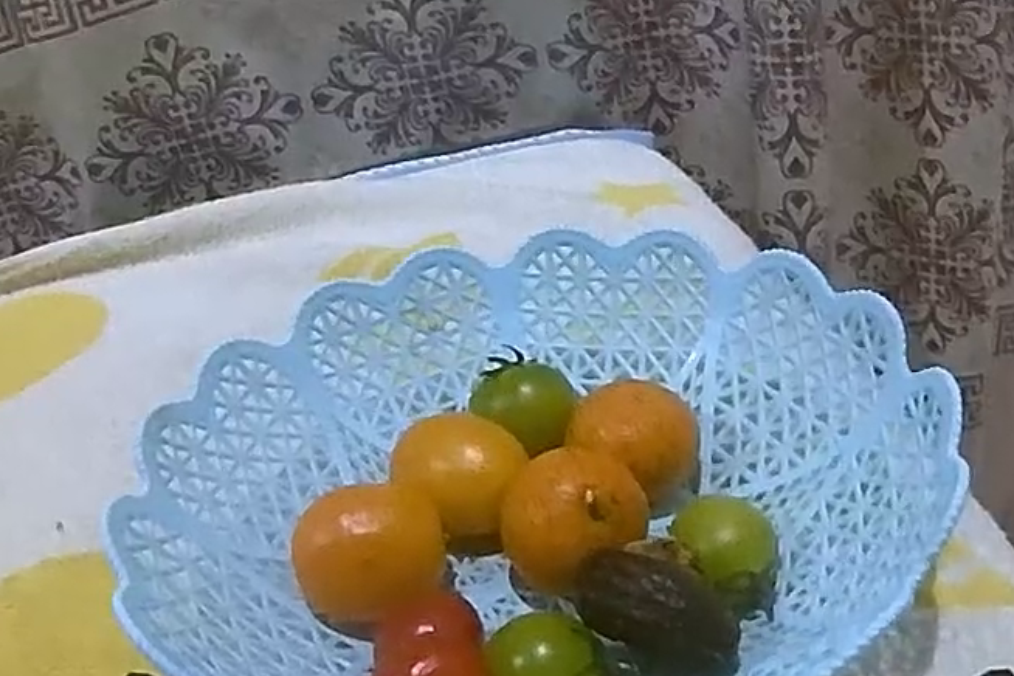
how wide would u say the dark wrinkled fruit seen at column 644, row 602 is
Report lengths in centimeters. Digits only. 2.3
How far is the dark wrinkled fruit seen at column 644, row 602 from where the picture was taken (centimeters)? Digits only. 20.8
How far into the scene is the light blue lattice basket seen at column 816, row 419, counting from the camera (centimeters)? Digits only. 27.1
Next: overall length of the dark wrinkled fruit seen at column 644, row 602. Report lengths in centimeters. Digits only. 4.1
